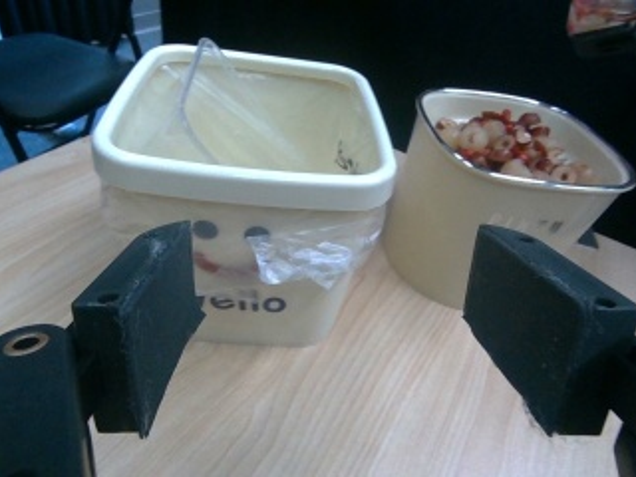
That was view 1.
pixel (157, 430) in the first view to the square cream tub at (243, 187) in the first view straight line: 156 millimeters
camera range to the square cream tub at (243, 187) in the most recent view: 202 millimeters
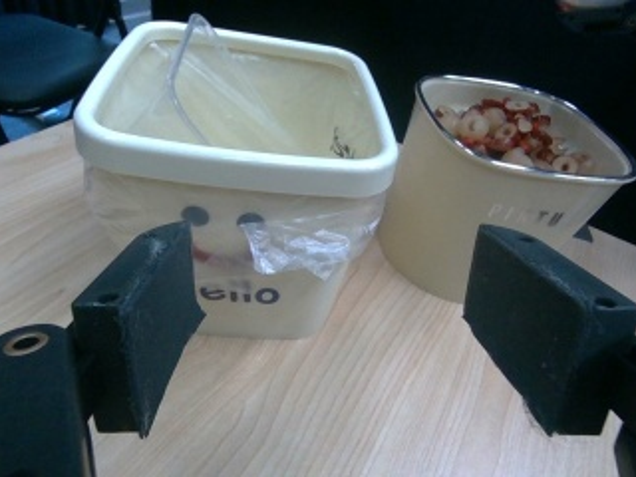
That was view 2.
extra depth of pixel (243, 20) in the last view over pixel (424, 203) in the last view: 1052 millimeters
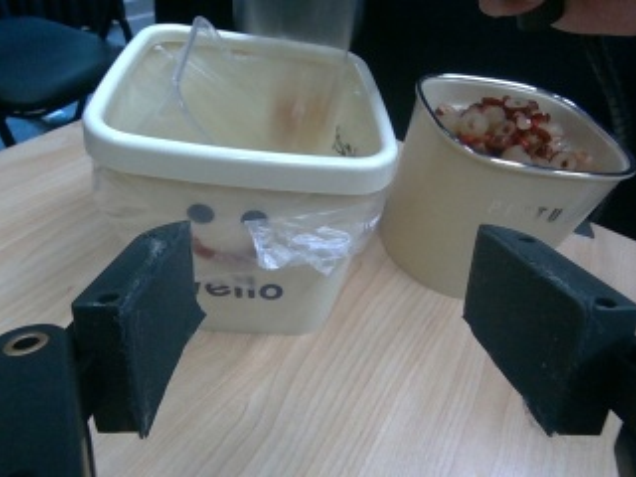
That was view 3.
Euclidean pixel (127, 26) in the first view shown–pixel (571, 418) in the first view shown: 1262 millimeters
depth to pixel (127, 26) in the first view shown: 1067 millimeters
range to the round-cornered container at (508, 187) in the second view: 278 millimeters
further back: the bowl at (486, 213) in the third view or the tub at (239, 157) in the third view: The bowl
